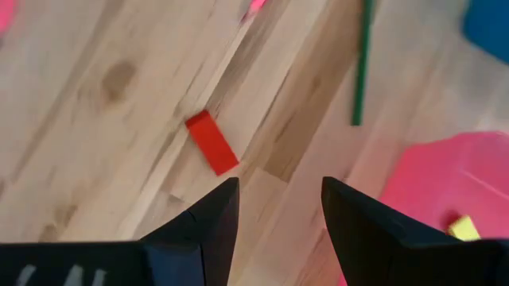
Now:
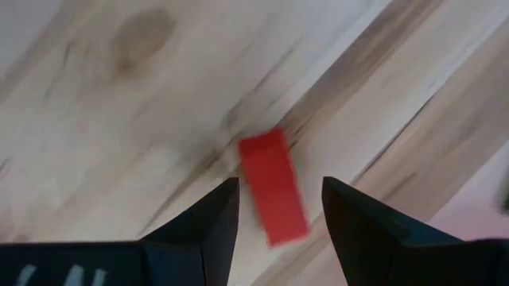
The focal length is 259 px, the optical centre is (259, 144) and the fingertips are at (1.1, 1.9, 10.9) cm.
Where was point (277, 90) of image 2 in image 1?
[199, 89]
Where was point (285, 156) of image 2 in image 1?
[212, 123]
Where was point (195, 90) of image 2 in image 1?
[154, 100]
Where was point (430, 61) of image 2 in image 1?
[282, 51]
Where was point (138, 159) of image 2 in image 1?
[130, 147]
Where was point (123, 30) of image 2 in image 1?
[108, 76]
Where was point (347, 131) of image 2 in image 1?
[245, 102]
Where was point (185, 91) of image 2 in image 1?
[148, 102]
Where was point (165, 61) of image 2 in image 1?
[134, 88]
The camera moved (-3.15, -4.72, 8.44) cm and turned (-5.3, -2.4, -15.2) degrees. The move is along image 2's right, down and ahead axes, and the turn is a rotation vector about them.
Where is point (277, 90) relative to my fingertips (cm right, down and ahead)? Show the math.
Match in image 1: (199, 89)
Lens distortion: small
With the camera's turn undone = (199, 89) rotated by (5.3, 2.4, 15.2) degrees = (229, 51)
Disparity in x = 229 - 277 = -48 px
Pixels from centre = 229 - 259 = -30 px
Depth = (focal length * move right - pixels from centre * move ahead) / disparity = (259 * (-3.15) - (-30) * 8.44) / (-48) = (-815.85 - (-253.2)) / (-48) = -562.65 / (-48) = 11.7 cm
Right of the camera = (x - centre x) * depth / focal length = (277 - 259) * 11.7 / 259 = 0.8 cm
Down from the camera = (y - centre y) * depth / focal length = (90 - 144) * 11.7 / 259 = -2.4 cm
Offset = (right, down, depth) - fingertips = (0.8, -2.4, 11.7) - (1.1, 1.9, 10.9) = (-0.3, -4.3, 0.8) cm
Between the fingers? no
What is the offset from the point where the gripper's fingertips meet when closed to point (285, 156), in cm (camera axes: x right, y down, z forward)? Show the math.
Match in image 1: (212, 123)
Lens distortion: small
With the camera's turn undone = (212, 123) rotated by (5.3, 2.4, 15.2) degrees = (233, 89)
Disparity in y = 89 - 156 = -67 px
Pixels from centre = 89 - 144 = -55 px
Depth = (focal length * move down - pixels from centre * move ahead) / disparity = (259 * (-4.72) - (-55) * 8.44) / (-67) = (-1222.48 - (-464.2)) / (-67) = -758.28 / (-67) = 11.3 cm
Right of the camera = (x - centre x) * depth / focal length = (285 - 259) * 11.3 / 259 = 1.1 cm
Down from the camera = (y - centre y) * depth / focal length = (156 - 144) * 11.3 / 259 = 0.5 cm
Offset = (right, down, depth) - fingertips = (1.1, 0.5, 11.3) - (1.1, 1.9, 10.9) = (0.0, -1.4, 0.4) cm
Between the fingers? maybe
